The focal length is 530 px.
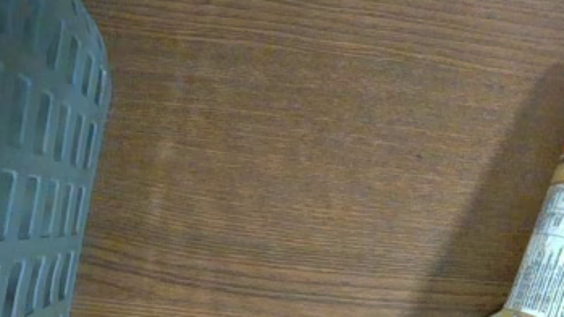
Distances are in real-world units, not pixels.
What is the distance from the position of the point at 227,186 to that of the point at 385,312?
0.432 feet

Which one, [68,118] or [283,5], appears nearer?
[68,118]

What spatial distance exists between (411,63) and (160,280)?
21.8 centimetres

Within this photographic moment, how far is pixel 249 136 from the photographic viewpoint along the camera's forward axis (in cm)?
35.1

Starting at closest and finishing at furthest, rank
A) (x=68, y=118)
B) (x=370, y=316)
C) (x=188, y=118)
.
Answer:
(x=68, y=118)
(x=370, y=316)
(x=188, y=118)

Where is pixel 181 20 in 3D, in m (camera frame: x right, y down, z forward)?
(-0.067, -0.092, 0.366)

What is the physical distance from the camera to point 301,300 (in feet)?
1.09

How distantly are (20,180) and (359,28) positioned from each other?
0.747ft

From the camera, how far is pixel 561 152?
1.114 feet

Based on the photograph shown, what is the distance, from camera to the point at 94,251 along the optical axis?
345mm

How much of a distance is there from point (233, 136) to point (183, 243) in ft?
0.25

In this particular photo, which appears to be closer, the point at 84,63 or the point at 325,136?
the point at 84,63

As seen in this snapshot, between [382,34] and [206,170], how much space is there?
14.8 cm

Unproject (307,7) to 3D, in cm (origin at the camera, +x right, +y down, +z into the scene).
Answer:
(1.8, -10.1, 36.3)

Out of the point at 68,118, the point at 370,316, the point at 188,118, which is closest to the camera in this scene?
the point at 68,118

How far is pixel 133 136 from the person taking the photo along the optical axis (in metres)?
0.35

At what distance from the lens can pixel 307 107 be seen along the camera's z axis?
1.155 feet

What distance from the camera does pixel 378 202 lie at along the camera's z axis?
0.34m

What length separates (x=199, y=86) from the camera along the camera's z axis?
358 millimetres

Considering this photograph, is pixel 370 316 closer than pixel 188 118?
Yes

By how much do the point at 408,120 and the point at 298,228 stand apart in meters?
0.10

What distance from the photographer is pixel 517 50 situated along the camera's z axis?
35.1 cm

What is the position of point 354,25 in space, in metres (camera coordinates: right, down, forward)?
(0.049, -0.089, 0.359)
